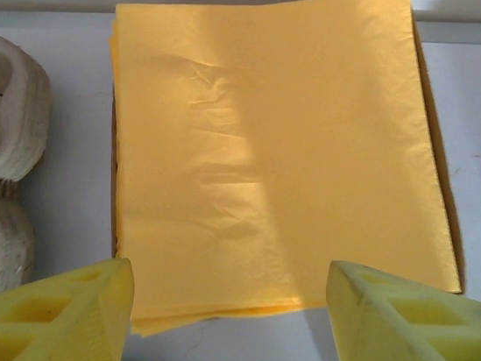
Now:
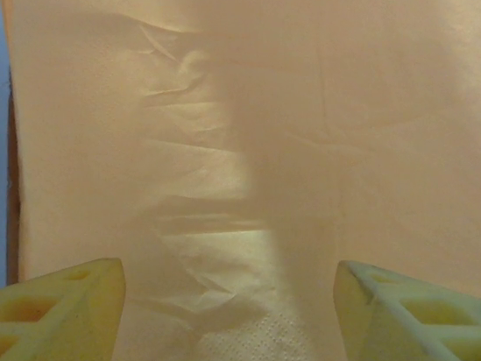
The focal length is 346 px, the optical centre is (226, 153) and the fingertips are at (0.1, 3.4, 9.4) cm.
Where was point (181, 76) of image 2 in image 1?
[213, 92]
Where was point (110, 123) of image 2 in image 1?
[172, 119]
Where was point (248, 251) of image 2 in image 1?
[250, 194]
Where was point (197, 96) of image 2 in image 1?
[222, 104]
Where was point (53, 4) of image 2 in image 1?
[141, 50]
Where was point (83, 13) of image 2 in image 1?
[158, 55]
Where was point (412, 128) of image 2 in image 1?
[352, 126]
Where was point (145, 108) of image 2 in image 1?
[192, 110]
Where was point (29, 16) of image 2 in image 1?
[127, 56]
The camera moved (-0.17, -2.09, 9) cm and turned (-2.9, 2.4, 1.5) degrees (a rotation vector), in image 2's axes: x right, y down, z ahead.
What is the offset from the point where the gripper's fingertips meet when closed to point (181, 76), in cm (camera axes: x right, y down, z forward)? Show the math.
Match in image 1: (213, 92)
Lens distortion: small
Without the rotation = (213, 92) rotated by (2.9, -2.4, -1.5) degrees = (196, 74)
Shift in x = 196 − 181 = 15 px
Pixels from centre = 196 − 226 = -30 px
Depth = (focal length × move right − pixels from centre × move ahead) ÷ shift = (346 × (-0.17) − (-30) × 9) ÷ 15 = (-58.82 − (-270)) ÷ 15 = 211.18 ÷ 15 = 14.1 cm
Right of the camera = (x − centre x) × depth ÷ focal length = (181 − 226) × 14.1 ÷ 346 = -1.8 cm
Down from the camera = (y − centre y) × depth ÷ focal length = (76 − 153) × 14.1 ÷ 346 = -3.1 cm
From the fingertips = (right, down, depth) − fingertips = (-1.8, -3.1, 14.1) − (0.1, 3.4, 9.4) = (-1.9, -6.5, 4.7) cm
Between the fingers? no
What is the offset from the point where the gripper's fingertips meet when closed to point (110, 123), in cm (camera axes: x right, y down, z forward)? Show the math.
Match in image 1: (172, 119)
Lens distortion: small
Without the rotation = (172, 119) rotated by (2.9, -2.4, -1.5) degrees = (156, 103)
Shift in x = 156 − 110 = 46 px
Pixels from centre = 156 − 226 = -70 px
Depth = (focal length × move right − pixels from centre × move ahead) ÷ shift = (346 × (-0.17) − (-70) × 9) ÷ 46 = (-58.82 − (-630)) ÷ 46 = 571.18 ÷ 46 = 12.4 cm
Right of the camera = (x − centre x) × depth ÷ focal length = (110 − 226) × 12.4 ÷ 346 = -4.2 cm
Down from the camera = (y − centre y) × depth ÷ focal length = (123 − 153) × 12.4 ÷ 346 = -1.1 cm
From the fingertips = (right, down, depth) − fingertips = (-4.2, -1.1, 12.4) − (0.1, 3.4, 9.4) = (-4.3, -4.5, 3.0) cm
Between the fingers? no
